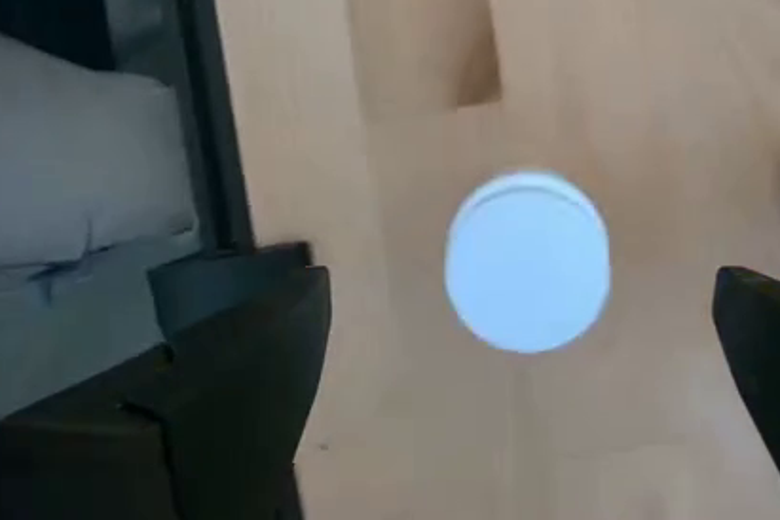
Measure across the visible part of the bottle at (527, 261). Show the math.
True size ≈ 3.5 cm
Edges: (445, 261), (610, 261)
Size in the image = 610 - 445 = 165 px
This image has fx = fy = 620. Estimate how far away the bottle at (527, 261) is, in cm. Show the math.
Depth = focal length * true size / size in the image = 620 * 3.5 / 165 = 13.2 cm
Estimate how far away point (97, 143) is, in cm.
51.3
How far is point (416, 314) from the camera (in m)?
0.21
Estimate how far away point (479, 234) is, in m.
0.13
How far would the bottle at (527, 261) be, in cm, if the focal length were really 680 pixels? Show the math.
Depth = focal length * true size / size in the image = 680 * 3.5 / 165 = 14.4 cm
